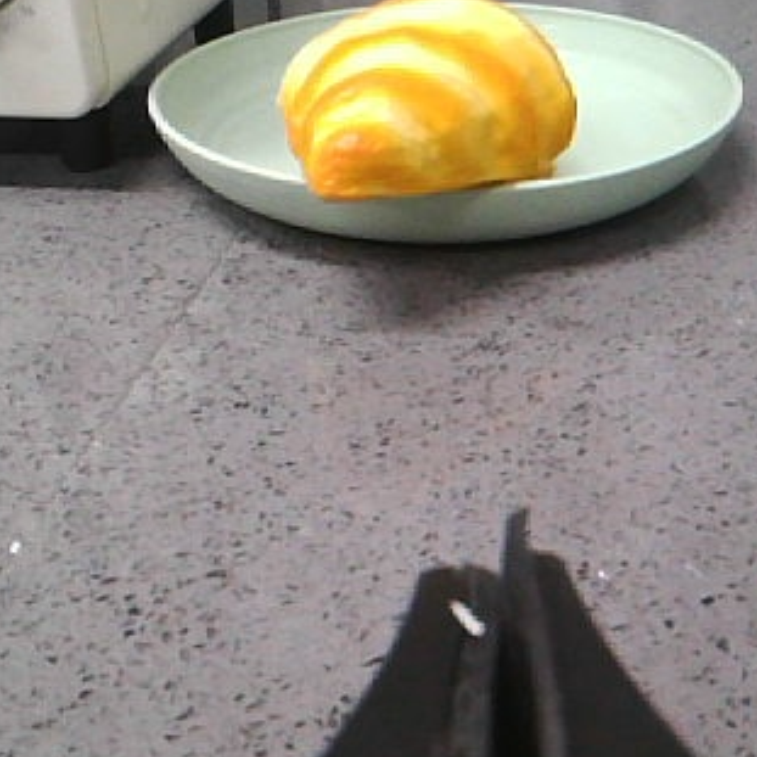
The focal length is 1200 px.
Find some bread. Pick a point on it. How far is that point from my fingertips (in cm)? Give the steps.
Where the fingertips would meet: pixel (502, 656), depth ≈ 11.7 cm
Bread: pixel (427, 96), depth ≈ 29.7 cm
Ahead = object depth − fingertip depth = 29.7 − 11.7 = 18.0 cm
Right of the fingertips ≈ -1.4 cm
Down from the fingertips ≈ -8.9 cm
Straight-line distance = √(ahead² + right² + down²) = √(18.0² + (-1.4)² + (-8.9)²) = 20.1 cm
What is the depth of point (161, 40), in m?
0.420
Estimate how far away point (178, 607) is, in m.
0.221
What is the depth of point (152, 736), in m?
0.195
